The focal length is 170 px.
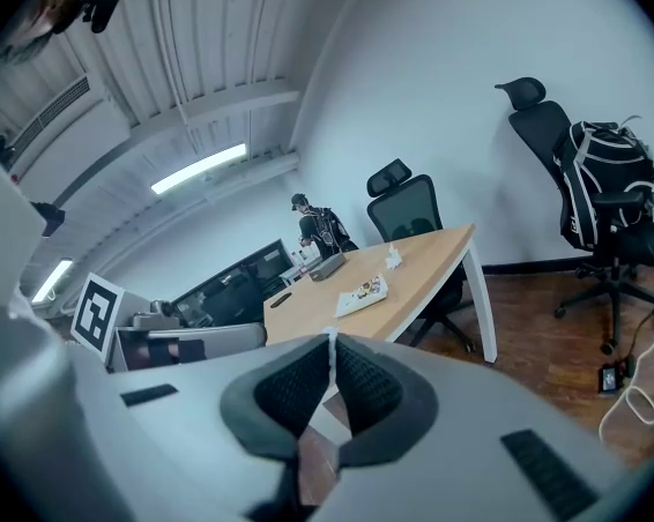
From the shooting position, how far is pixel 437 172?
3.844ft

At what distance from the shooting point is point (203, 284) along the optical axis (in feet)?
9.10

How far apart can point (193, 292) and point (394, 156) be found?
3.64 metres

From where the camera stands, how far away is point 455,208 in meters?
1.20

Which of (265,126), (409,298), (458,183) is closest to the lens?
(409,298)

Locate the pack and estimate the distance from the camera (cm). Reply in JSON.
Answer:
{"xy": [363, 295], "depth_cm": 44.7}

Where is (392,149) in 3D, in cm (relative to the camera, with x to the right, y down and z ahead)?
(60.4, -103.3, 138.1)

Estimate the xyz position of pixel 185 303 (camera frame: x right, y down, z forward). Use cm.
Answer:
(-254.3, 78.3, 263.7)

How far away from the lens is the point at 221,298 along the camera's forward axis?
2170 mm

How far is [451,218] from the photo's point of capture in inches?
50.56

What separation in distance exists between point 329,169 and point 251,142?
4.939 feet

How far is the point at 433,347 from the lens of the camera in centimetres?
98.2

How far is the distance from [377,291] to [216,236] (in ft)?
10.85

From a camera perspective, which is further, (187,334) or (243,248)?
(243,248)

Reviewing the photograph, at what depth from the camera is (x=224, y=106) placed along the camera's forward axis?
1.30 meters

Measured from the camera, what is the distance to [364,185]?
1.93 meters

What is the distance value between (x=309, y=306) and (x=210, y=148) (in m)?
2.85
